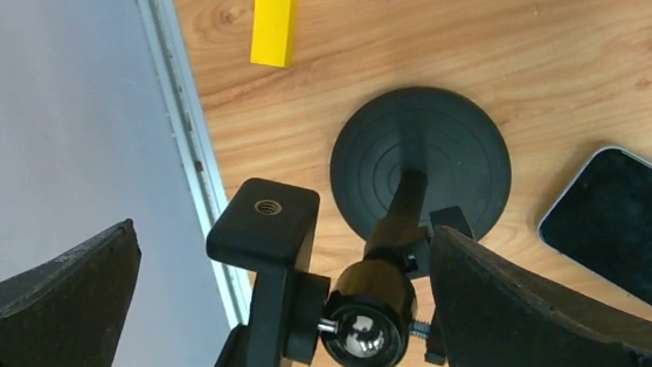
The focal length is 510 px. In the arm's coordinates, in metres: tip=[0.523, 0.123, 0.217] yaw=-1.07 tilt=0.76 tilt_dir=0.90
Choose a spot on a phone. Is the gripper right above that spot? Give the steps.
Phone: pixel (633, 223)
Spot straight below the gripper: (282, 232)
Gap right in the picture ≈ 0.145 m
Gap up in the picture ≈ -0.037 m
Picture right, in the arm's axes = (cos(yaw), sin(yaw)) = (cos(-1.07), sin(-1.07)) = (0.480, -0.877)
Picture up, in the arm's axes = (-sin(yaw), cos(yaw)) = (0.877, 0.480)
Move = gap right × picture right + gap up × picture up = 0.145 × (0.480, -0.877) + (-0.037) × (0.877, 0.480) = (0.037, -0.145) m
Goal = tip + move = (0.523, 0.123) + (0.037, -0.145) = (0.560, -0.022) m
Length of the move = √(0.037² + (-0.145)²) = 0.150 m
Lined up (within 0.02 m)? 0.150 ≥ 0.02, so no
